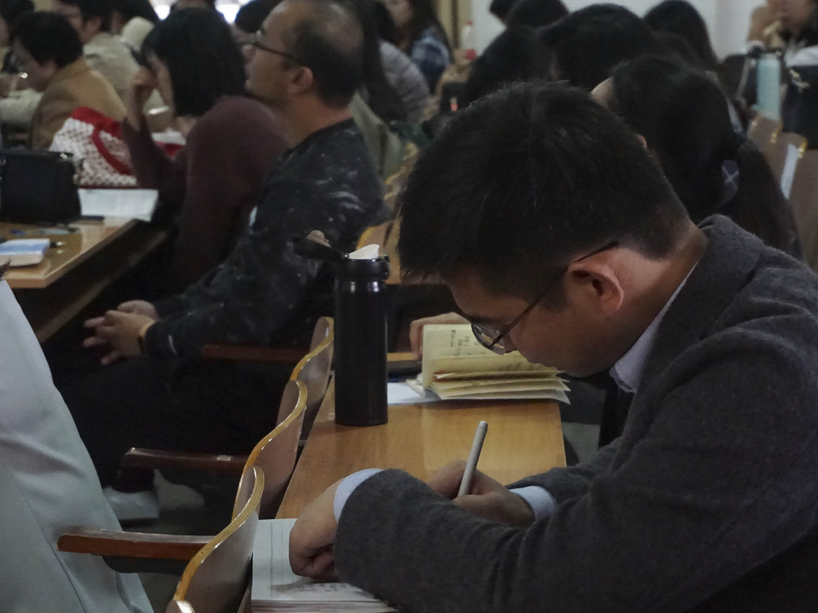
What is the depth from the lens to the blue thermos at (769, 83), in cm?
712.9
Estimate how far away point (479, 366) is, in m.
3.383
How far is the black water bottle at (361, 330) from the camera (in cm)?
322.0
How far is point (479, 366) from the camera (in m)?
3.383
